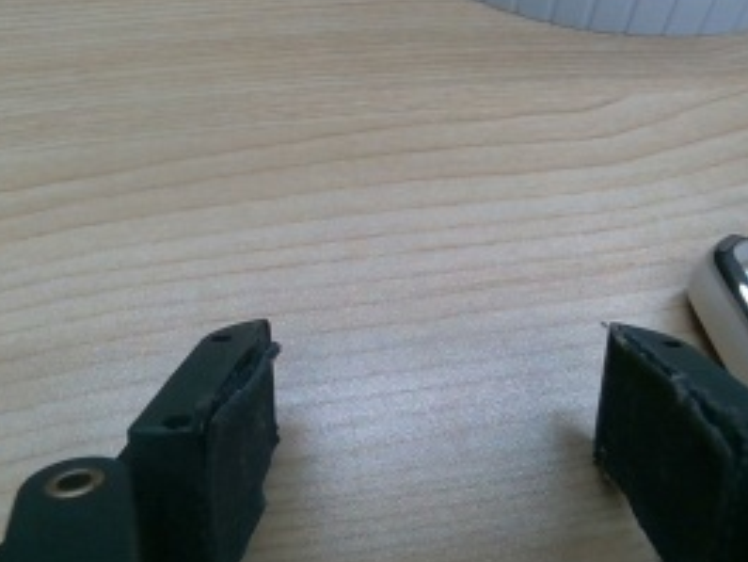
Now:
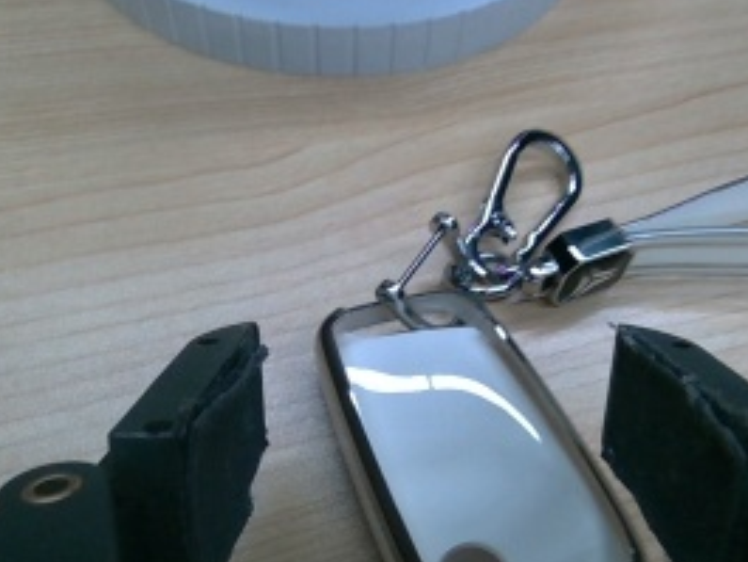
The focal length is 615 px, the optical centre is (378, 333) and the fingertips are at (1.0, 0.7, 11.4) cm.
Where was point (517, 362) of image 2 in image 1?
out of view
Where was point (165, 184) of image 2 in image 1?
[489, 122]
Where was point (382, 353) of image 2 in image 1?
out of view
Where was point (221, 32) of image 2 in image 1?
out of view
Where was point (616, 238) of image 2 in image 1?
out of view
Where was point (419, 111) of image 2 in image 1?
[735, 71]
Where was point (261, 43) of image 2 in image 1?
out of view
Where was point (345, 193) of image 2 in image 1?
[676, 142]
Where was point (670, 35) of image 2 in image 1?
out of view
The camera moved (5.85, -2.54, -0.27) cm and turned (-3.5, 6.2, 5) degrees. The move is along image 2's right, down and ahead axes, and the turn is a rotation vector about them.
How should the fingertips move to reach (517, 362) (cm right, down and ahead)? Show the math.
In image 1: out of view, so can't triangulate
Estimated depth ≈ 11.9 cm
Right of the camera = (x - centre x) · depth / focal length = (517 - 378) · 11.9 / 615 = 2.7 cm
Down from the camera = (y - centre y) · depth / focal length = (362 - 333) · 11.9 / 615 = 0.6 cm
From the fingertips = (right, down, depth) - fingertips = (2.7, 0.6, 11.9) - (1.0, 0.7, 11.4) = (1.7, -0.1, 0.5) cm
Between the fingers? maybe
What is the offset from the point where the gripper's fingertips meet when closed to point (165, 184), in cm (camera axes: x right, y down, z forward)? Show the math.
In image 1: (489, 122)
Lens distortion: small
Corrected for the turn = (489, 122) rotated by (3.5, -6.2, -5) degrees = (403, 76)
Shift in x = 403 - 165 = 238 px
Pixels from centre = 403 - 378 = 25 px
Depth = (focal length · move right - pixels from centre · move ahead) / shift = (615 · 5.85 - 25 · (-0.27)) / 238 = (3597.75 - (-6.75)) / 238 = 3604.5 / 238 = 15.1 cm
Right of the camera = (x - centre x) · depth / focal length = (165 - 378) · 15.1 / 615 = -5.2 cm
Down from the camera = (y - centre y) · depth / focal length = (184 - 333) · 15.1 / 615 = -3.7 cm
From the fingertips = (right, down, depth) - fingertips = (-5.2, -3.7, 15.1) - (1.0, 0.7, 11.4) = (-6.2, -4.4, 3.7) cm
Between the fingers? no
